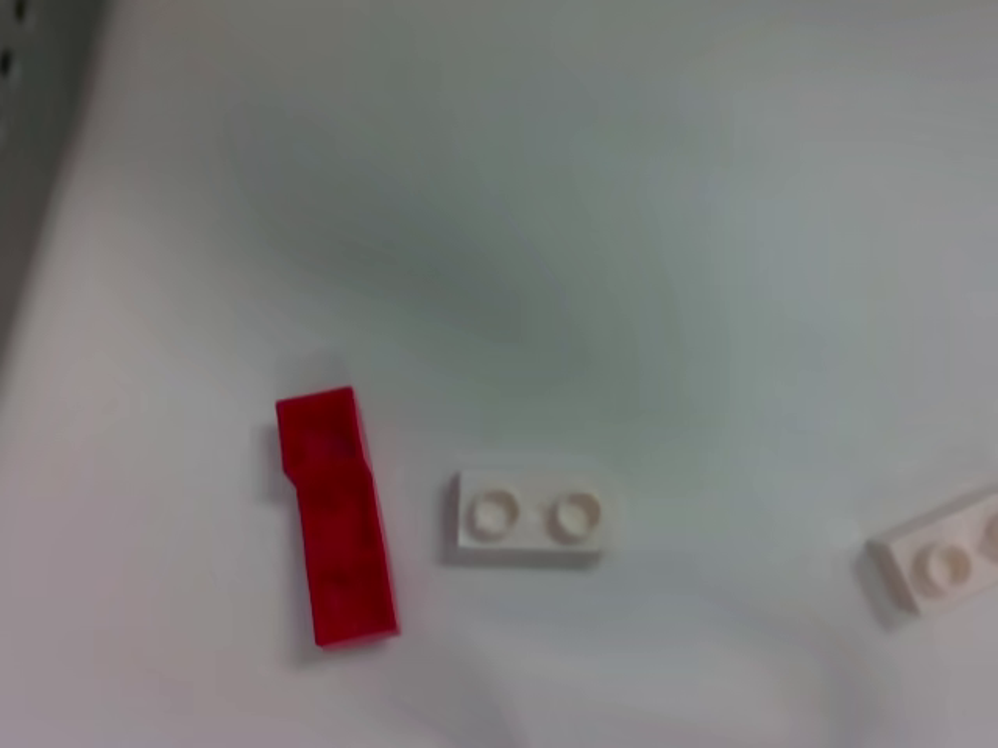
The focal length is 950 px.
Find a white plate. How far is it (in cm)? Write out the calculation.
Pixel: (529, 519)
Edges: (456, 513), (612, 513)
Size in the image = 612 - 456 = 156 px
Physical size ≈ 3.0 cm
Distance = focal length × physical size / size in the image = 950 × 3.0 / 156 = 18.3 cm
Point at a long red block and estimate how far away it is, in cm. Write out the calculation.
Pixel: (336, 516)
Edges: (313, 394), (360, 645)
Size in the image = √((360 - 313)² + (645 - 394)²) = 255 px
Physical size ≈ 4.9 cm
Distance = focal length × physical size / size in the image = 950 × 4.9 / 255 = 18.3 cm
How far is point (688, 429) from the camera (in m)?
0.20
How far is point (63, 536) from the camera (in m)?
0.19
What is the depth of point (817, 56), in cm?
20.5
